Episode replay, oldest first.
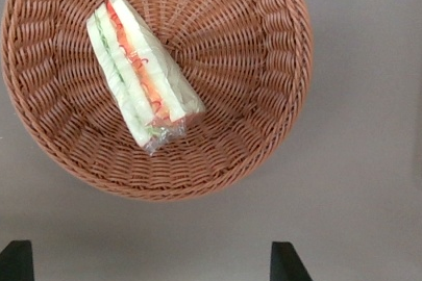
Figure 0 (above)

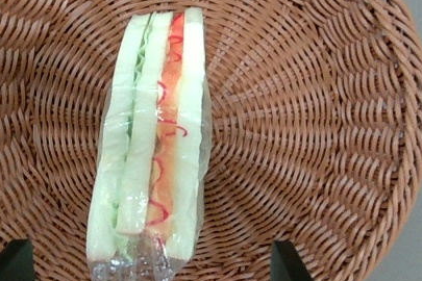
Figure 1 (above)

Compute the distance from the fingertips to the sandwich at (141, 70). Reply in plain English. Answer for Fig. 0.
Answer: From the fingertips, the distance to the sandwich at (141, 70) comes to 20.1 cm.
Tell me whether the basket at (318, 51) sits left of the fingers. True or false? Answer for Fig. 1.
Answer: false
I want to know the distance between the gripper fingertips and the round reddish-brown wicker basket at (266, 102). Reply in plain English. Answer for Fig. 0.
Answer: Measured from the fingertips, the round reddish-brown wicker basket at (266, 102) is 28.0 cm away.
